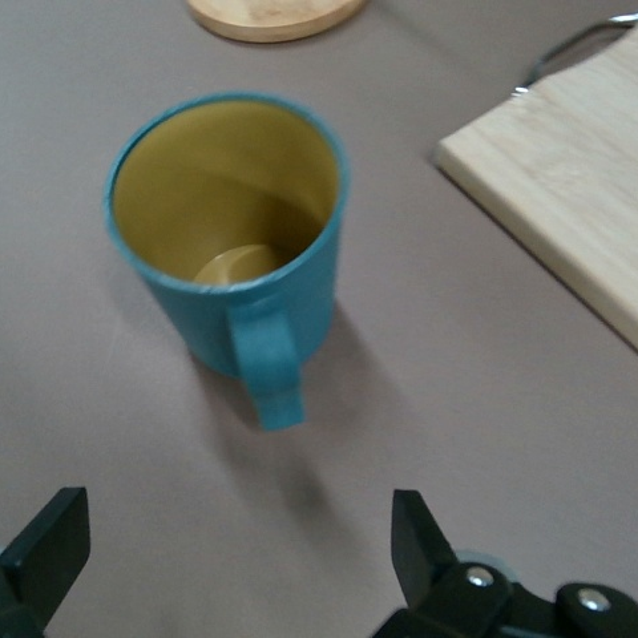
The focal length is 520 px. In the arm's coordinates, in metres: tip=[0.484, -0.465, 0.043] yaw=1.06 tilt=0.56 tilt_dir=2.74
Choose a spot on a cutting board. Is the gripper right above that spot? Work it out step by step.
Cutting board: pixel (249, 20)
Spot straight below the gripper: (259, 534)
Error right in the picture ≈ -0.002 m
Error up in the picture ≈ 0.315 m
Picture right, in the arm's axes = (cos(yaw), sin(yaw)) = (cos(1.06), sin(1.06)) = (0.489, 0.872)
Picture up, in the arm's axes = (-sin(yaw), cos(yaw)) = (-0.872, 0.489)
Move = error right × picture right + error up × picture up = -0.002 × (0.489, 0.872) + 0.315 × (-0.872, 0.489) = (-0.276, 0.152) m
Target = tip + move = (0.484, -0.465) + (-0.276, 0.152) = (0.208, -0.313) m
Length of the move = √((-0.276)² + 0.152²) = 0.315 m
Lined up (within 0.02 m)? 0.315 ≥ 0.02, so no
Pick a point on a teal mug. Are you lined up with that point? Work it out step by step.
Teal mug: pixel (225, 198)
Spot straight below the gripper: (259, 534)
Error right in the picture ≈ -0.008 m
Error up in the picture ≈ 0.138 m
Picture right, in the arm's axes = (cos(yaw), sin(yaw)) = (cos(1.06), sin(1.06)) = (0.489, 0.872)
Picture up, in the arm's axes = (-sin(yaw), cos(yaw)) = (-0.872, 0.489)
Move = error right × picture right + error up × picture up = -0.008 × (0.489, 0.872) + 0.138 × (-0.872, 0.489) = (-0.124, 0.061) m
Target = tip + move = (0.484, -0.465) + (-0.124, 0.061) = (0.360, -0.404) m
Length of the move = √((-0.124)² + 0.061²) = 0.138 m
Lined up (within 0.02 m)? 0.138 ≥ 0.02, so no
